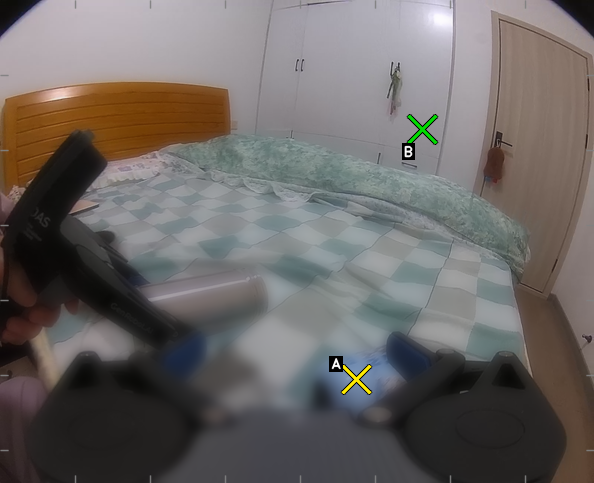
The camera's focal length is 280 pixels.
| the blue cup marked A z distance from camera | 231 millimetres |
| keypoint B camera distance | 1696 millimetres |
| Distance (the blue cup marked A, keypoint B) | 2031 millimetres |
